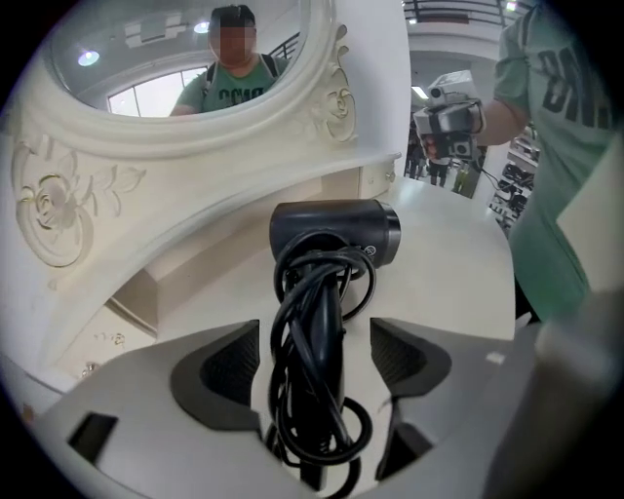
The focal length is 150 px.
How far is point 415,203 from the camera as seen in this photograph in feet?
0.952

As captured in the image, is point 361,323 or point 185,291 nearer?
point 361,323

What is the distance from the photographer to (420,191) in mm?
341

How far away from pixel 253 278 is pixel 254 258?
33 millimetres

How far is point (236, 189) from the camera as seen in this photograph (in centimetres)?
15.0

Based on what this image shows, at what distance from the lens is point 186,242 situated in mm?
179

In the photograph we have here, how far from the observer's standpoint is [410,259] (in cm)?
17.1

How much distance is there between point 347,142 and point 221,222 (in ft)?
1.151

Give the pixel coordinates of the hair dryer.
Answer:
(335, 231)

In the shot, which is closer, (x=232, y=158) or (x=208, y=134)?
(x=208, y=134)

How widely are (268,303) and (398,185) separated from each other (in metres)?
0.437

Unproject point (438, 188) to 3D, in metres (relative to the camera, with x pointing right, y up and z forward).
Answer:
(0.388, 0.190, 0.361)

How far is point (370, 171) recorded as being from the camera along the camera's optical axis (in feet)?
0.875

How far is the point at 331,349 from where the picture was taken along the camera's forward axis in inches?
3.60

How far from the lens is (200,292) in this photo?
0.151 m

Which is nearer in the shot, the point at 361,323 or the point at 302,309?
the point at 302,309

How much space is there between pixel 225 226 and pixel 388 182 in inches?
14.38

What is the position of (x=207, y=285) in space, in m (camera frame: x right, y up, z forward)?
(-0.135, -0.046, 0.160)
